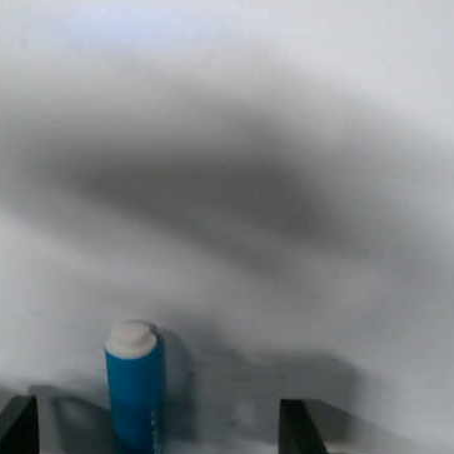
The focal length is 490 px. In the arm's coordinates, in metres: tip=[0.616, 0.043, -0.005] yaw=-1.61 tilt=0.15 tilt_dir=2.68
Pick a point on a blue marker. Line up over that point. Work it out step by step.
Blue marker: at (135, 440)
Where the gripper would land: (162, 417)
Gap right in the picture ≈ -0.006 m
Gap up in the picture ≈ 0.004 m
Picture right, in the arm's axes = (cos(yaw), sin(yaw)) = (cos(-1.61), sin(-1.61)) = (-0.039, -0.999)
Picture up, in the arm's axes = (-sin(yaw), cos(yaw)) = (0.999, -0.039)
Move = gap right · picture right + gap up · picture up = -0.006 · (-0.039, -0.999) + 0.004 · (0.999, -0.039) = (0.004, 0.006) m
Goal = tip + move = (0.616, 0.043) + (0.004, 0.006) = (0.620, 0.049) m
Length of the move = √(0.004² + 0.006²) = 0.007 m
Lined up already (within 0.02 m)? 0.007 < 0.02, so yes
